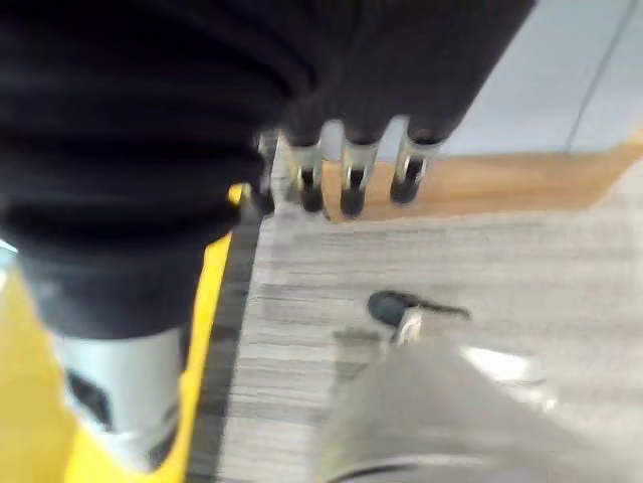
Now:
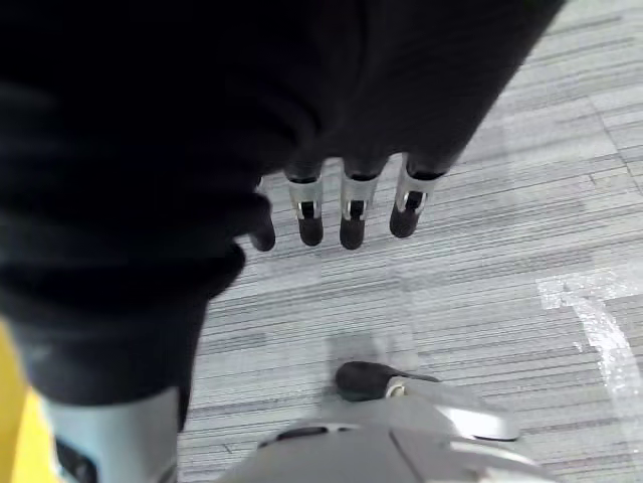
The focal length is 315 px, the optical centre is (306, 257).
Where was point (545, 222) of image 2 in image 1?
out of view
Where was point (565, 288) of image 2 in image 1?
out of view
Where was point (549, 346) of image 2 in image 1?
out of view
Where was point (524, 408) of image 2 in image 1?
out of view
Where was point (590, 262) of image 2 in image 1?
out of view
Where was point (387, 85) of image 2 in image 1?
on the gripper
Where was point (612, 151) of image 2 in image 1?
out of view
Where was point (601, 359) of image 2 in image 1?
out of view
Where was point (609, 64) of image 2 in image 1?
out of view
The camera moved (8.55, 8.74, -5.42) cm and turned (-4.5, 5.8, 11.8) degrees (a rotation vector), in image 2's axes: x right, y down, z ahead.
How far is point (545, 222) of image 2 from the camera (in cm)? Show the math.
Match in image 1: out of view, so can't triangulate
Depth by eye ≈ 54.9 cm
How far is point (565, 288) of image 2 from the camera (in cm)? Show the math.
Match in image 1: out of view, so can't triangulate
Depth by eye ≈ 51.0 cm
